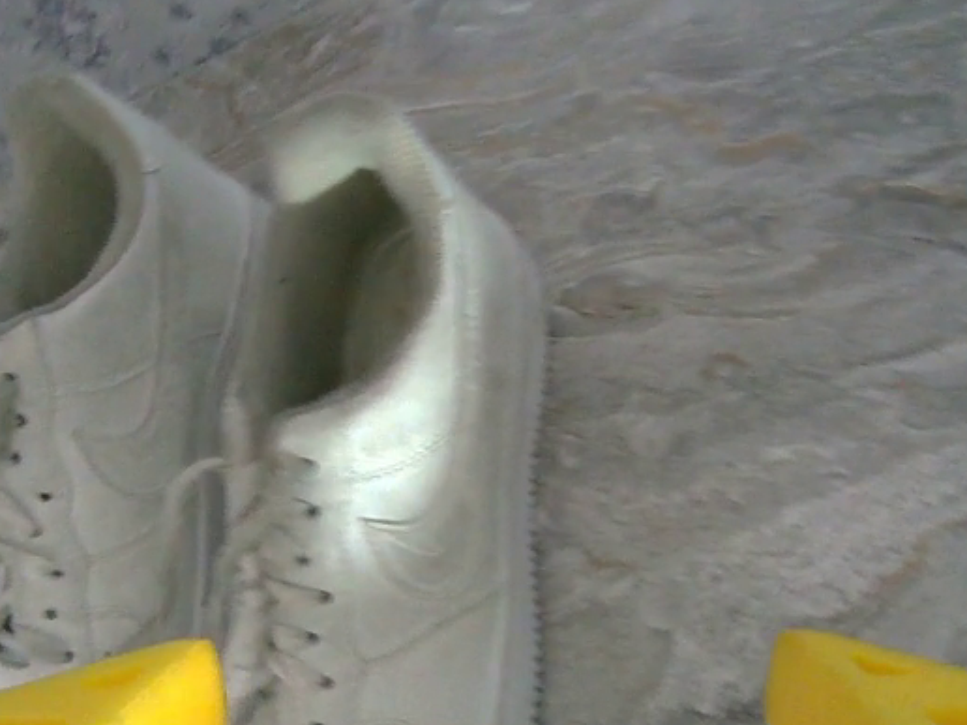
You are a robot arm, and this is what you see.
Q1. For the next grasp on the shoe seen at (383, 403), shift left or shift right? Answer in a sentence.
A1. Horizontally, the shoe seen at (383, 403) is offset from the gripper to the left.

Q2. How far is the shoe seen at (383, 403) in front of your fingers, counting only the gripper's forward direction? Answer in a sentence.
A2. The forward distance from the fingertips along the gripper's axis to the shoe seen at (383, 403) is 106 mm.

